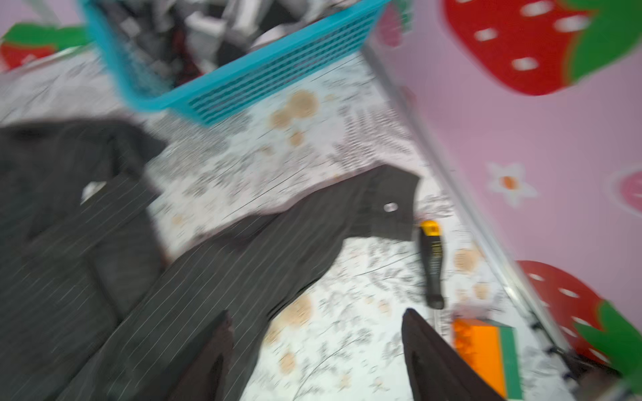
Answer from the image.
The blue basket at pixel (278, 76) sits 29.7 centimeters from the camera.
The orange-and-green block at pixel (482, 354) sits 23.8 centimeters from the camera.
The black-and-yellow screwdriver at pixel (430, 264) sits 26.9 centimeters from the camera.
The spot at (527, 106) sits 23.6 centimeters from the camera.
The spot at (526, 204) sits 27.7 centimeters from the camera.
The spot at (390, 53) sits 38.3 centimeters from the camera.
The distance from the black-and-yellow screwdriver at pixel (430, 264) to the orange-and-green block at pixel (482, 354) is 9.5 centimeters.
